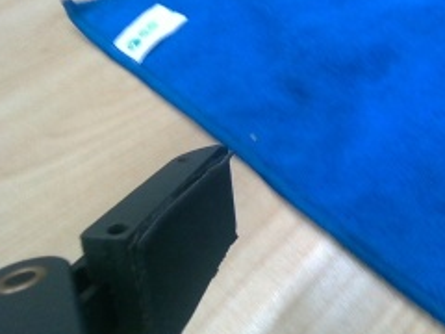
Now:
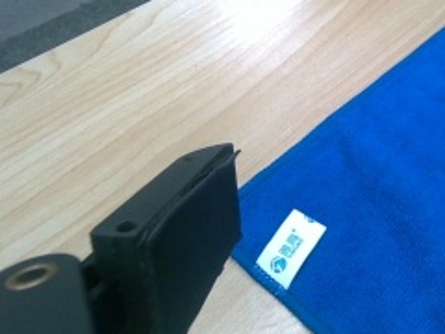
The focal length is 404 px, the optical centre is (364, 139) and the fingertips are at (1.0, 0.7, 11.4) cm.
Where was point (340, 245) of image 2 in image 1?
[197, 29]
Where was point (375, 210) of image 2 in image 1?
[242, 6]
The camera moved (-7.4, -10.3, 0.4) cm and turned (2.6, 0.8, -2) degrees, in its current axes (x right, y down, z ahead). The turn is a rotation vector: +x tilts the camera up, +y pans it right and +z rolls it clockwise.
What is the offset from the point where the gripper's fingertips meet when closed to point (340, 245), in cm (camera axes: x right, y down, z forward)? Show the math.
Same point in image 1: (197, 29)
Lens distortion: small
With the camera's turn undone = (197, 29) rotated by (-2.6, -0.8, 2) degrees = (196, 42)
Parallax in y = 42 - 245 = -203 px
Pixels from centre = 42 - 139 = -97 px
Depth = (focal length * move down - pixels from centre * move ahead) / parallax = (404 * (-10.3) - (-97) * 0.4) / (-203) = (-4161.2 - (-38.8)) / (-203) = -4122.4 / (-203) = 20.3 cm
Right of the camera = (x - centre x) * depth / focal length = (340 - 364) * 20.3 / 404 = -1.2 cm
Down from the camera = (y - centre y) * depth / focal length = (245 - 139) * 20.3 / 404 = 5.3 cm
Offset = (right, down, depth) - fingertips = (-1.2, 5.3, 20.3) - (1.0, 0.7, 11.4) = (-2.2, 4.6, 8.9) cm
Between the fingers? no
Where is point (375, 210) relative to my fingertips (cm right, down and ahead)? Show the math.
Same point in image 1: (242, 6)
Lens distortion: small
With the camera's turn undone = (242, 6) rotated by (-2.6, -0.8, 2) degrees = (242, 21)
Parallax in y = 21 - 210 = -189 px
Pixels from centre = 21 - 139 = -118 px
Depth = (focal length * move down - pixels from centre * move ahead) / parallax = (404 * (-10.3) - (-118) * 0.4) / (-189) = (-4161.2 - (-47.2)) / (-189) = -4114 / (-189) = 21.8 cm
Right of the camera = (x - centre x) * depth / focal length = (375 - 364) * 21.8 / 404 = 0.6 cm
Down from the camera = (y - centre y) * depth / focal length = (210 - 139) * 21.8 / 404 = 3.8 cm
Offset = (right, down, depth) - fingertips = (0.6, 3.8, 21.8) - (1.0, 0.7, 11.4) = (-0.4, 3.1, 10.4) cm
Between the fingers? no
